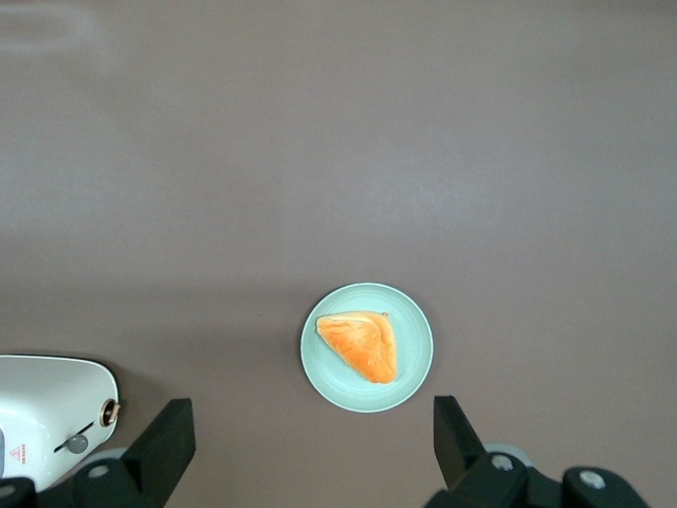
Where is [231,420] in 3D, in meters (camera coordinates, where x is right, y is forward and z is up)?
(-0.177, 0.641, -0.262)

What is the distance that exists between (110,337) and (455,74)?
0.670 m

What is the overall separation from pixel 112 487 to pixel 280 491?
65.1 centimetres

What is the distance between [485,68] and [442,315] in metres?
0.384

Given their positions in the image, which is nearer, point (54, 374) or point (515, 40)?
point (54, 374)

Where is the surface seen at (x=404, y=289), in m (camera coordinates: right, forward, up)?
(0.095, 0.630, -0.053)

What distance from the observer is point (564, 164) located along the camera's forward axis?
623 mm

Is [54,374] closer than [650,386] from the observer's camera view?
Yes

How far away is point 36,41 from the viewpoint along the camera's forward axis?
0.615m

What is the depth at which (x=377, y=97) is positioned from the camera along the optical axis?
618 millimetres

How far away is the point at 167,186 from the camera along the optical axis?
0.624 meters

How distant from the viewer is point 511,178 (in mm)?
623

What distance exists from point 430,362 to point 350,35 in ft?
1.676

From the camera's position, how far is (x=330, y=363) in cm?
62.7

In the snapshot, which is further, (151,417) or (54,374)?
(151,417)

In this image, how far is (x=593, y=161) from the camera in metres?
0.622

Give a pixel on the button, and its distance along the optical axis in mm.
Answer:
(76, 443), 513 mm

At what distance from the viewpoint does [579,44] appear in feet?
2.016
